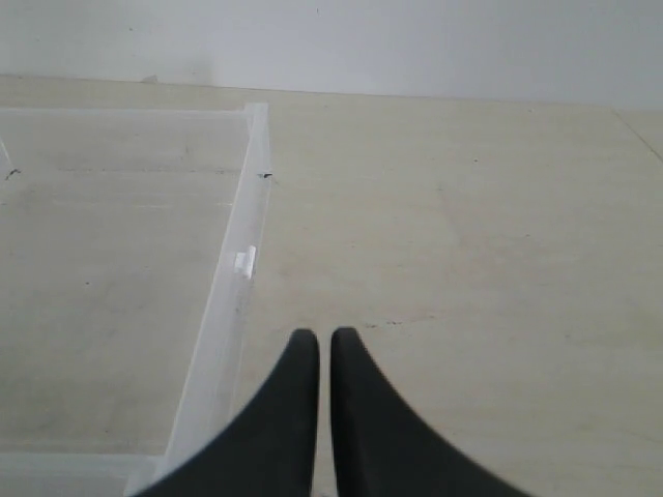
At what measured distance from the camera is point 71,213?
1.363ft

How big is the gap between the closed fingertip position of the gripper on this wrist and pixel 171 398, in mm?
199

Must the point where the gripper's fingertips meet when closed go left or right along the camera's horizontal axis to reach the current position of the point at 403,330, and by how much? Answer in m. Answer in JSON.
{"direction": "right", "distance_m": 0.049}

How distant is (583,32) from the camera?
61.8 cm

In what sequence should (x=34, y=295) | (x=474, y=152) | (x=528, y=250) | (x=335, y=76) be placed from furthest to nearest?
(x=335, y=76) → (x=474, y=152) → (x=528, y=250) → (x=34, y=295)

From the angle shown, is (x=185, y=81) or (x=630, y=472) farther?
(x=185, y=81)

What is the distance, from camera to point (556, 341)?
33.8 cm

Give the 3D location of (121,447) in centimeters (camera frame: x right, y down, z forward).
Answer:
(-10.6, 11.3, 26.2)

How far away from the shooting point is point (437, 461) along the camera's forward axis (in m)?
0.07

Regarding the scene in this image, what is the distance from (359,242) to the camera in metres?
0.41

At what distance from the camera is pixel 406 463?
6.7cm

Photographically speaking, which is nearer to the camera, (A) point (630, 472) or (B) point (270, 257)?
(A) point (630, 472)

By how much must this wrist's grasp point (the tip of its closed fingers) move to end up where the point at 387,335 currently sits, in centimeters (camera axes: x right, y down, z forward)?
(3.8, 4.0, 21.3)

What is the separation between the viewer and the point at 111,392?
28.7 cm

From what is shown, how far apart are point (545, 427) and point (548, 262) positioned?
0.504ft

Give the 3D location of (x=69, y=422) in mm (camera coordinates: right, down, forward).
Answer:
(-137, 104, 272)

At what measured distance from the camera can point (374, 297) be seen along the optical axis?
0.36 metres

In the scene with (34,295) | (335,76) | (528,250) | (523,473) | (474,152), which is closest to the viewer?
(523,473)

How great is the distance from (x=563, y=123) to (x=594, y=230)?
0.23 m

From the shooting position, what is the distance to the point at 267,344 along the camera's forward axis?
320 millimetres

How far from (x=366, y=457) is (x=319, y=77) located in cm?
62.9

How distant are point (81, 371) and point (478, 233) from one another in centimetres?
31.0

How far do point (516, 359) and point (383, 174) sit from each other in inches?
9.19

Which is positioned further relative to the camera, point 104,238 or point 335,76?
point 335,76

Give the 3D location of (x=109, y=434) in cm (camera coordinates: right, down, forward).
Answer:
(-11.4, 10.8, 26.7)

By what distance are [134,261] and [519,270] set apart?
0.949 ft

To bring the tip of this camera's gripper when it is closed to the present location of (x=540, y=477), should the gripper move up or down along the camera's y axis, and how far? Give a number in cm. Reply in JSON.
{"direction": "down", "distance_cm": 9.6}
